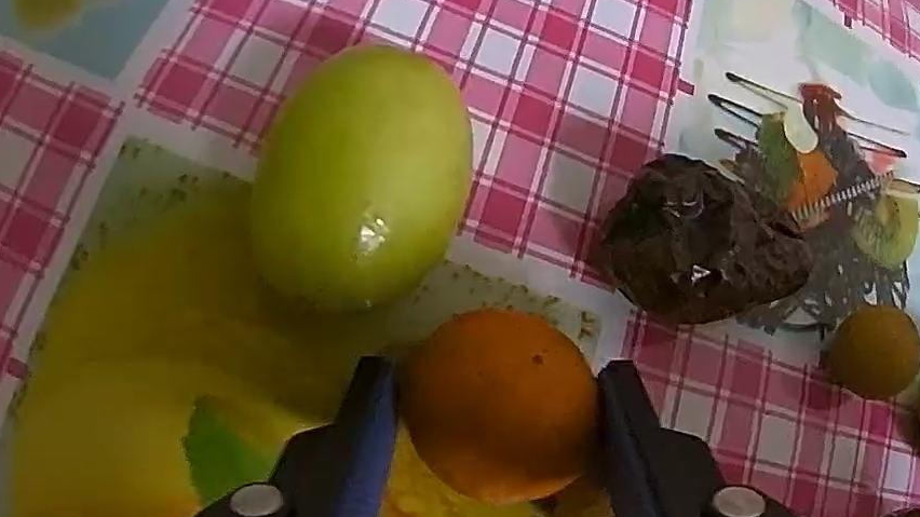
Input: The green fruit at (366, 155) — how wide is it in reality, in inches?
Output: approximately 1.5 in
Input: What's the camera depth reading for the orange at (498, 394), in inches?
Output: approximately 4.0 in
